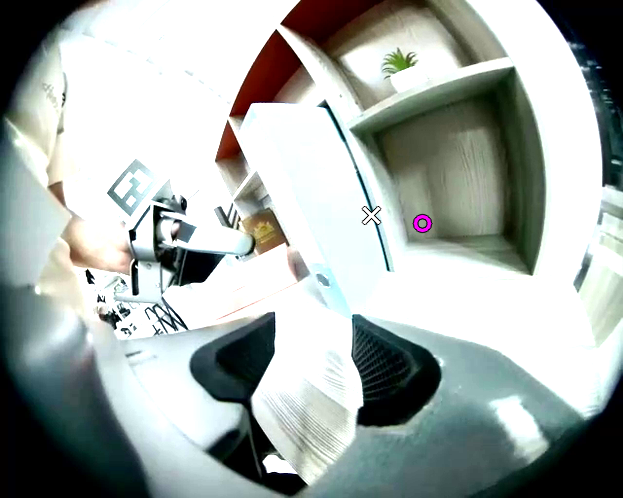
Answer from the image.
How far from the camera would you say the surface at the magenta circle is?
0.295m
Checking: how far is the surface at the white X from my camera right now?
0.239m
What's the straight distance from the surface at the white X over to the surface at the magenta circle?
0.168m
